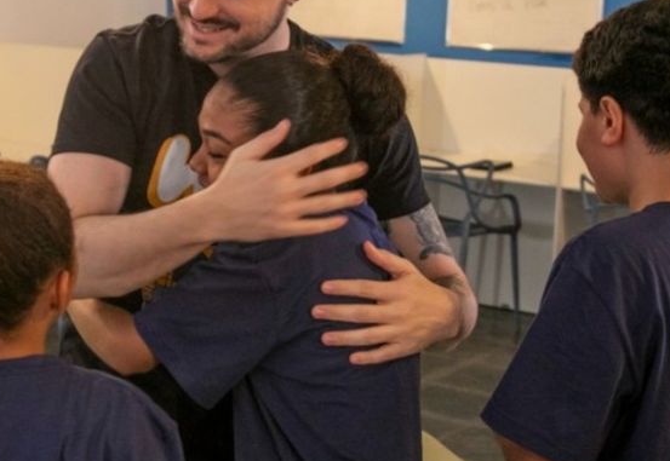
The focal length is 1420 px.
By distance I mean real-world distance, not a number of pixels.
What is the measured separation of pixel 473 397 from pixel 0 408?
14.5 ft

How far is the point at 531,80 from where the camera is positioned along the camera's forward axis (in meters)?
7.20

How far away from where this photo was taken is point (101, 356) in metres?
1.62

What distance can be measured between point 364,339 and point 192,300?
0.63 ft

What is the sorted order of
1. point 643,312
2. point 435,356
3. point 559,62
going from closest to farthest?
point 643,312
point 435,356
point 559,62

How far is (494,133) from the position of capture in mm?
7339

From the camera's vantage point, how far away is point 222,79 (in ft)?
5.35

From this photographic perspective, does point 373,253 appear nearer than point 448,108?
Yes

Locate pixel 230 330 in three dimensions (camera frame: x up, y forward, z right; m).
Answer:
(-0.11, 1.54, -0.11)

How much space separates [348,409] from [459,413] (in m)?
3.95

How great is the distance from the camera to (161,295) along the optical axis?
5.22 ft

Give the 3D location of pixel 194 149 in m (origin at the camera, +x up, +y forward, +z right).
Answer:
(0.10, 1.78, -0.18)

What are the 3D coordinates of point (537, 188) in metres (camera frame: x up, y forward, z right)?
(0.21, 7.14, 1.01)

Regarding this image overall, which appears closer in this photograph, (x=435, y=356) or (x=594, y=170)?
(x=594, y=170)

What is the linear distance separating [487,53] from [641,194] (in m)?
6.06

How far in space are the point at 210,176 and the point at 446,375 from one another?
4389 mm

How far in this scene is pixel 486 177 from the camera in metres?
6.63

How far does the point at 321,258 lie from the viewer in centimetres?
156

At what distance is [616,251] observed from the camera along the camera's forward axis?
1549 millimetres

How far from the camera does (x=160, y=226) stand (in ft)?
5.15

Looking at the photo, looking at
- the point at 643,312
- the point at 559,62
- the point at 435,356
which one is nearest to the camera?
the point at 643,312

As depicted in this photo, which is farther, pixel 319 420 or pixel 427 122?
pixel 427 122

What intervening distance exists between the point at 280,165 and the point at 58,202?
24cm
